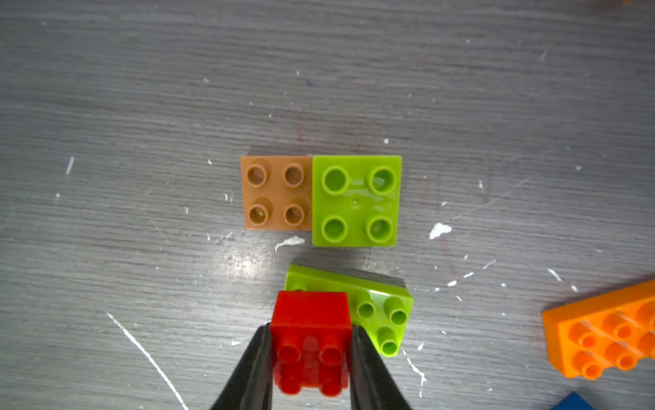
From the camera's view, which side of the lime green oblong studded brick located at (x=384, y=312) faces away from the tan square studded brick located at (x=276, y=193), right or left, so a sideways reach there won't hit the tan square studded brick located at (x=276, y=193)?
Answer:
Right
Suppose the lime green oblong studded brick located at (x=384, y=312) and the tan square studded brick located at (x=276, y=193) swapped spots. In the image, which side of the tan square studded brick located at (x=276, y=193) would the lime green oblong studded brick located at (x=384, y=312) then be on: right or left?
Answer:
Left
